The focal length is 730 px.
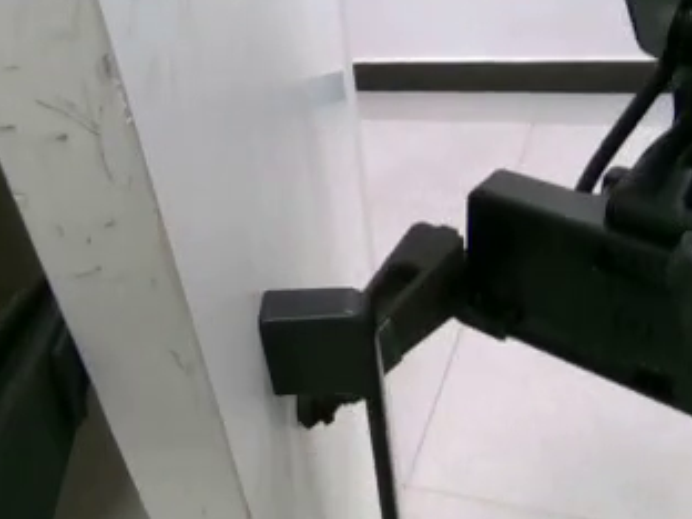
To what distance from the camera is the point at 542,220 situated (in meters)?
0.19

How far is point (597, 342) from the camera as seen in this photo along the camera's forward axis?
0.20 m

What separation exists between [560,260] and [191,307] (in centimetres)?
12.7

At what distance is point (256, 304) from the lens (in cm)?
12.8

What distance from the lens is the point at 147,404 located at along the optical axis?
10.0cm

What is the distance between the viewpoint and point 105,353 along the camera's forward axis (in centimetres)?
9.7

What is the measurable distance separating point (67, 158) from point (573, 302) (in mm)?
147

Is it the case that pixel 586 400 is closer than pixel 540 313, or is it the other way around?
pixel 540 313

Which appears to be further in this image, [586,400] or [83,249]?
[586,400]

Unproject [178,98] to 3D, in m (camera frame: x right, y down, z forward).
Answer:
(-0.022, -0.021, 0.096)

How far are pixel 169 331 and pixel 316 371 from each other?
4.8cm

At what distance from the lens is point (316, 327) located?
0.434ft

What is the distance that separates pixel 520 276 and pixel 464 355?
0.86m

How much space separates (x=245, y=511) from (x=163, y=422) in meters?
0.02

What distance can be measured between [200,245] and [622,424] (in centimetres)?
97.3

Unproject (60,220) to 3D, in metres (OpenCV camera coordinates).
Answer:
(-0.036, -0.005, 0.092)

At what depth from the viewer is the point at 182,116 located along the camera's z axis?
9.7 centimetres

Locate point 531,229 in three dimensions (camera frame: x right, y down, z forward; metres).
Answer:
(0.049, -0.008, 0.195)

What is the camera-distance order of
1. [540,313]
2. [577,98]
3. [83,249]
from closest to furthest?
[83,249] → [540,313] → [577,98]

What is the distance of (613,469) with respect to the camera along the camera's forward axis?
2.948ft

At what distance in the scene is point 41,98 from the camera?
83 mm

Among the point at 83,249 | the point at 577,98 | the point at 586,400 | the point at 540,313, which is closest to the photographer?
the point at 83,249
